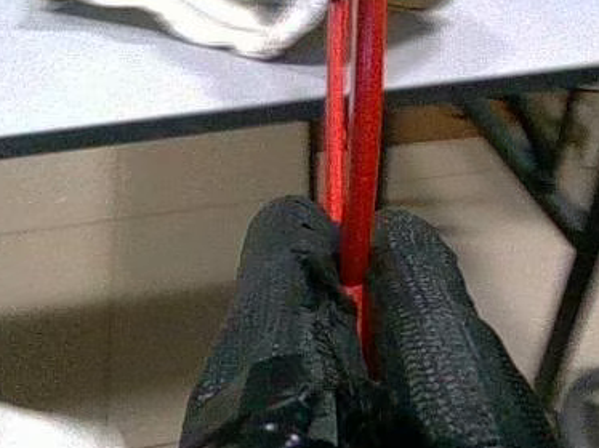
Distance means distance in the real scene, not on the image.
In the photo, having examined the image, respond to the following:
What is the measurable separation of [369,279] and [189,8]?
0.432 m

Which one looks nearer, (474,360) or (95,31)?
(474,360)

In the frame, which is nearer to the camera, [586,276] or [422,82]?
[422,82]

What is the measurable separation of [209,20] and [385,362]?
1.412 feet

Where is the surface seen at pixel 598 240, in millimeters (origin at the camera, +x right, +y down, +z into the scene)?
(268, 14, 593)

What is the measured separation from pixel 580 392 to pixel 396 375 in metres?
0.539

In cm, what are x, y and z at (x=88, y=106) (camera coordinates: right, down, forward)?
(-12.9, -7.2, 38.9)

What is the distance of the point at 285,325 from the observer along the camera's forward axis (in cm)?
6.4

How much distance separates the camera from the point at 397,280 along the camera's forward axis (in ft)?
0.240

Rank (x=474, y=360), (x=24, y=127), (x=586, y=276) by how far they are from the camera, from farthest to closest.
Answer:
(x=586, y=276) → (x=24, y=127) → (x=474, y=360)

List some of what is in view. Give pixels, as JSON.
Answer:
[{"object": "red hanger", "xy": [353, 34]}]

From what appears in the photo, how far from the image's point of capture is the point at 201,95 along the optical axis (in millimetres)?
396

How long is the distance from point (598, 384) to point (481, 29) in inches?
11.92

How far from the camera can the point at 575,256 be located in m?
0.634

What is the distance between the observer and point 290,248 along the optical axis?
76mm

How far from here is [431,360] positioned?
64 mm

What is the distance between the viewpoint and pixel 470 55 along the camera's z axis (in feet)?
1.400

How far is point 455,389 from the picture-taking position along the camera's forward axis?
6.2 centimetres
